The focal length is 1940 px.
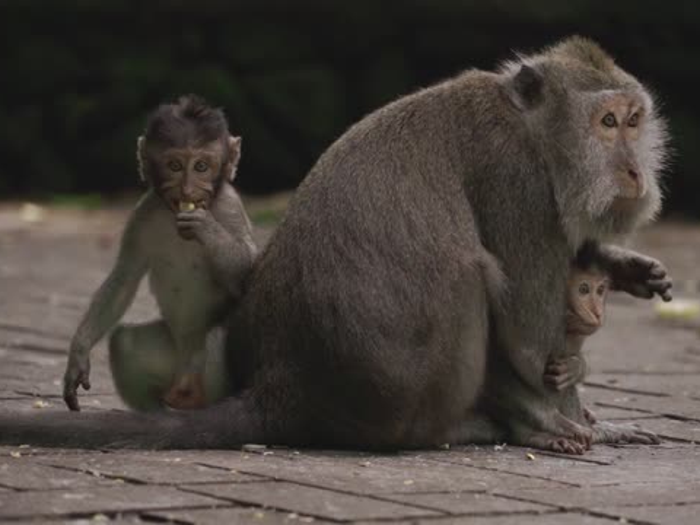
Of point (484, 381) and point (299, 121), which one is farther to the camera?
point (299, 121)

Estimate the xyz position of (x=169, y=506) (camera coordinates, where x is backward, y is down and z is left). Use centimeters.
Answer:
(-429, 54, 40)

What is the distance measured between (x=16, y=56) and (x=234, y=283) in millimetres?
10400

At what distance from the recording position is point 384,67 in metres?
15.6

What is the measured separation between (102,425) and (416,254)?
0.97m

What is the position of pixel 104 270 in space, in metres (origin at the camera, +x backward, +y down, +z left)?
(-10.68, 0.04, 1.35)

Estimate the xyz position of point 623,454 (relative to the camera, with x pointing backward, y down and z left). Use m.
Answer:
(-5.54, 0.55, -0.78)

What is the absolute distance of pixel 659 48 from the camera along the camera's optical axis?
15.4 meters

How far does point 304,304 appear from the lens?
5274 millimetres

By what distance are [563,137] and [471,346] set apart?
0.69m

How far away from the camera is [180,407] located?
5.55 m

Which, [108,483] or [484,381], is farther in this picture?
[484,381]

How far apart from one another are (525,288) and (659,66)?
33.5 feet

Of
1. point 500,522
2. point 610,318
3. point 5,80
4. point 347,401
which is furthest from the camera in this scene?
point 5,80

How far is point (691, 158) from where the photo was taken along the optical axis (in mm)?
15521

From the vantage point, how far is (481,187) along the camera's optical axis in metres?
5.50

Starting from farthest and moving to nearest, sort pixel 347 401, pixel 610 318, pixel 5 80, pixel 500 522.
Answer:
1. pixel 5 80
2. pixel 610 318
3. pixel 347 401
4. pixel 500 522

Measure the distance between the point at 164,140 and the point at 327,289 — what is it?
2.09 ft

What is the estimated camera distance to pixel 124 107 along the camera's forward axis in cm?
1542

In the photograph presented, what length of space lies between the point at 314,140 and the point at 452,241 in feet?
33.6

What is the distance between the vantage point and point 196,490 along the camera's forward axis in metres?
4.51

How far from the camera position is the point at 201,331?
559 cm

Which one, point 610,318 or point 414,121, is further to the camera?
point 610,318
